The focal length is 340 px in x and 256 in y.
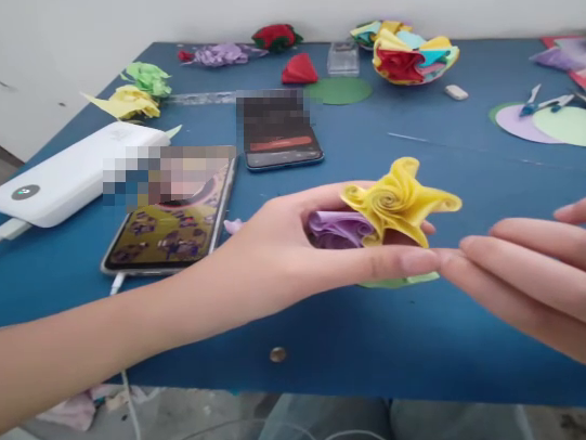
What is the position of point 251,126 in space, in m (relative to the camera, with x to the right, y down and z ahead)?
(-0.046, -0.136, 0.366)

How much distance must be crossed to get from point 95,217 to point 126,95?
0.201 metres

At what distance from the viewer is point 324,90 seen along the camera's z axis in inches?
15.99

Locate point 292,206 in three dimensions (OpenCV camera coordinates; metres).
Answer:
(0.000, -0.009, 0.168)

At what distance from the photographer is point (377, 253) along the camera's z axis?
0.472 ft

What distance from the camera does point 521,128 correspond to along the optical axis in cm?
33.1

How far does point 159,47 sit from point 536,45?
61.5 cm

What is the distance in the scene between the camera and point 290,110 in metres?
0.381

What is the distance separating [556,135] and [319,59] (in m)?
0.343

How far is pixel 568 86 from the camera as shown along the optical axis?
0.364m

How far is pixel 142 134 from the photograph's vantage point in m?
0.341

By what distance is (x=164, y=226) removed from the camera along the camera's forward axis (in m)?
0.285

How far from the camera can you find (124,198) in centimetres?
30.9

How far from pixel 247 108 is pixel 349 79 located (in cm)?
15.2

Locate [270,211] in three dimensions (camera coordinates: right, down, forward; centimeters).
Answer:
(-1.1, -0.6, 17.0)

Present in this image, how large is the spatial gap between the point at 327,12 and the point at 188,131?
37.0cm

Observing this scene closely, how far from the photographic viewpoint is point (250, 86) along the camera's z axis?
1.442 ft
